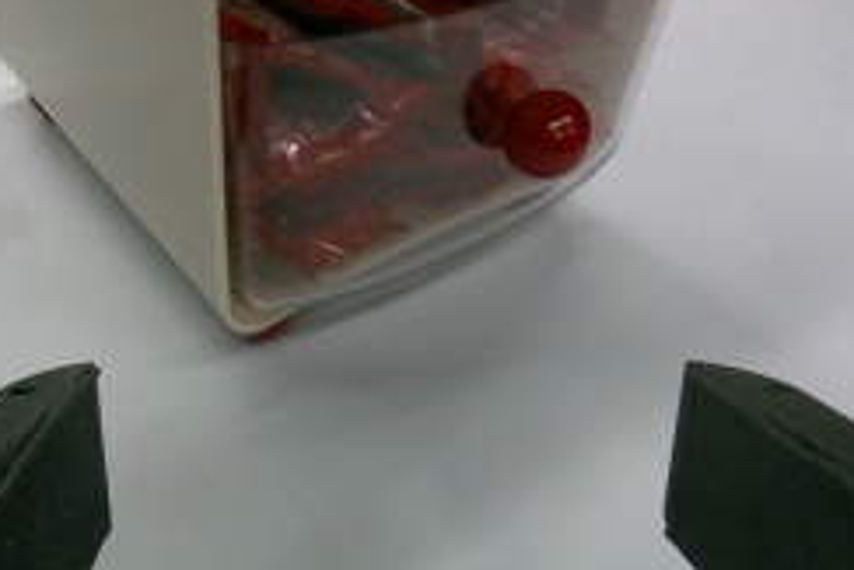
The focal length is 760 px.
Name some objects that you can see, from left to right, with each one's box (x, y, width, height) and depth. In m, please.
- red snack packet: [224, 42, 210, 161], 0.137 m
- red snack packet: [252, 182, 154, 91], 0.158 m
- red snack packet: [382, 122, 136, 102], 0.168 m

